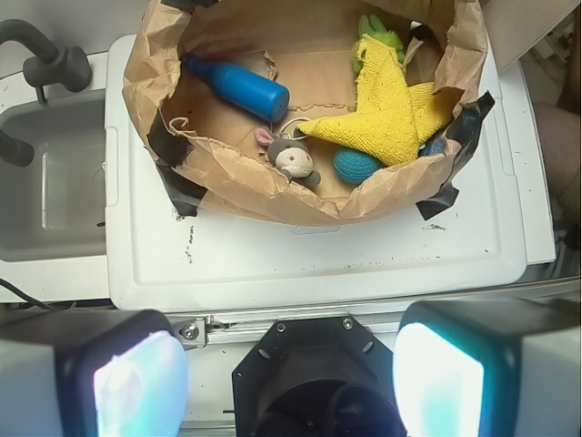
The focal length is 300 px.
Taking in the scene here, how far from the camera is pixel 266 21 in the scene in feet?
0.95

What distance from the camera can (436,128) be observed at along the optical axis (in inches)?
9.78

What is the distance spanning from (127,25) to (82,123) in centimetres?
12.8

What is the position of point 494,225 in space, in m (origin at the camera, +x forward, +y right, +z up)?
(0.286, 0.216, -0.002)

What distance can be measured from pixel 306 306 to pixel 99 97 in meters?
0.33

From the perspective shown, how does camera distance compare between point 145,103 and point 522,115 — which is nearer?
point 145,103

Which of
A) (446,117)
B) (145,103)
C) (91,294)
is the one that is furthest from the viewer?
(91,294)

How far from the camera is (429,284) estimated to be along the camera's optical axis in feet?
0.92

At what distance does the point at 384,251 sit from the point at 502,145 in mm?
166

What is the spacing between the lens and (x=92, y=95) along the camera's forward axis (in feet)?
1.09

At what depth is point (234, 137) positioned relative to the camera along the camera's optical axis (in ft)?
0.97

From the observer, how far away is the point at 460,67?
0.684 feet

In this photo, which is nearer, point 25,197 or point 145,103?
point 145,103

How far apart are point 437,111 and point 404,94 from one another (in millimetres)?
32

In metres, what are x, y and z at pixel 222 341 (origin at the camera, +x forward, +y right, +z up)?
(0.291, -0.053, -0.116)

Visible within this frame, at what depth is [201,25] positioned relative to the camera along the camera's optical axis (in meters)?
0.27

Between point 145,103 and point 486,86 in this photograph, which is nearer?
point 145,103

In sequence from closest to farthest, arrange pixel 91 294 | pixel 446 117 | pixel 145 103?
pixel 145 103
pixel 446 117
pixel 91 294

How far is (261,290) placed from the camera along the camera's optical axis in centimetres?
28.8

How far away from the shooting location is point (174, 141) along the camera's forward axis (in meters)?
0.18

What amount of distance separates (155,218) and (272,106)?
0.16 m

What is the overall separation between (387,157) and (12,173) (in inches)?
17.07

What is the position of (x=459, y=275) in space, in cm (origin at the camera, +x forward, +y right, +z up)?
(28.1, 17.6, -5.0)
